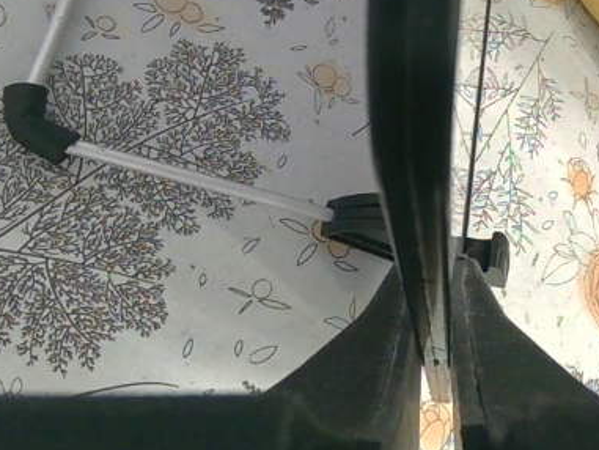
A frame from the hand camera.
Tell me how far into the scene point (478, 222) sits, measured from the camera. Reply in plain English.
I'd say 10.7 inches.
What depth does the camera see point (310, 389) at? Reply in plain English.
3.2 inches or so.
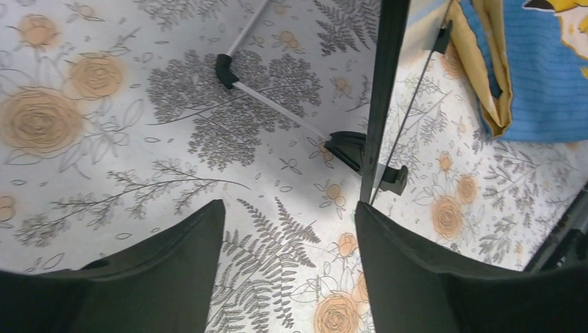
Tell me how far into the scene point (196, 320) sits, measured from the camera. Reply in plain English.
I'd say 4.1 inches.
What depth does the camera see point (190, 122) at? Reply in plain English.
8.1 inches or so.
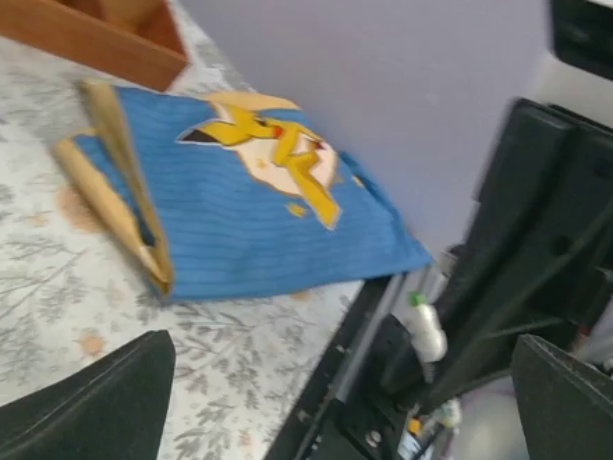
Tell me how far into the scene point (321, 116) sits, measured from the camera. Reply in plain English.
I'd say 33.9 inches.
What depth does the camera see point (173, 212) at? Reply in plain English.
20.0 inches or so.
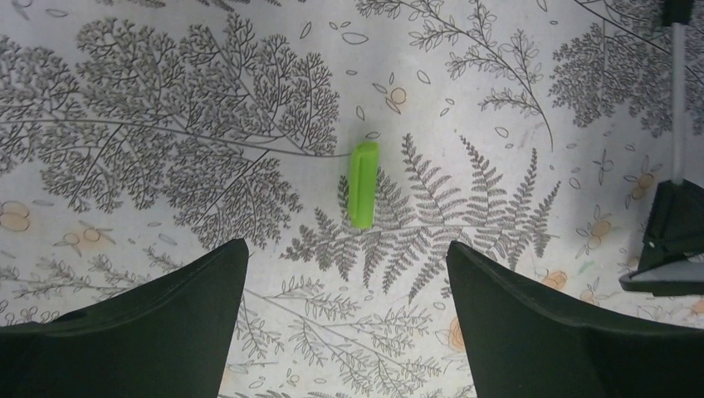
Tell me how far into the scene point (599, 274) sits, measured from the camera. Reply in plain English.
I'd say 9.2 inches.
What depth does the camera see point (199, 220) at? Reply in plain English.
6.8 inches or so.
